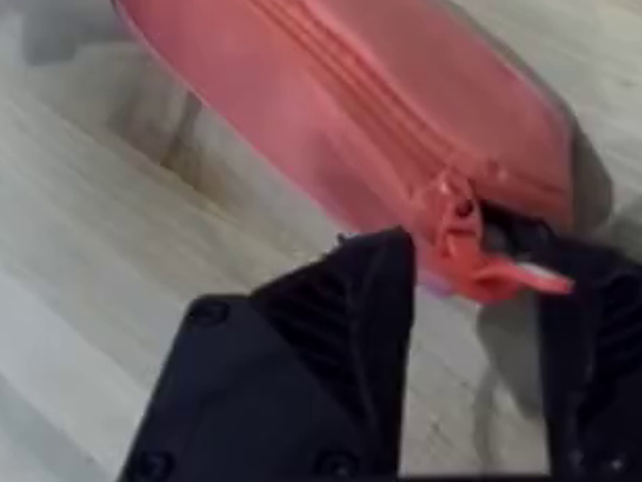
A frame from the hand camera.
<question>Check which of the spot at pixel x=46, y=196 and the spot at pixel x=364, y=221 is farther from the camera.</question>
<answer>spot at pixel x=46, y=196</answer>
<question>Is the spot at pixel x=310, y=208 more remote from the camera than the spot at pixel x=399, y=11?</question>
<answer>Yep.</answer>
<question>Which is closer to the camera if you compare the spot at pixel x=161, y=221 and the spot at pixel x=595, y=237?</question>
<answer>spot at pixel x=595, y=237</answer>
<question>Depth to the spot at pixel x=584, y=79, please. In cm, please. Just the number.</question>
<answer>25.6</answer>
<question>Estimate how far the spot at pixel x=46, y=196 lies from the spot at pixel x=310, y=208 in the physical scene. In cm, please. Just the number.</question>
<answer>14.7</answer>
<question>Calculate the distance from the spot at pixel x=364, y=221 to the spot at pixel x=399, y=11. In cm, please. Just the number.</question>
<answer>6.7</answer>
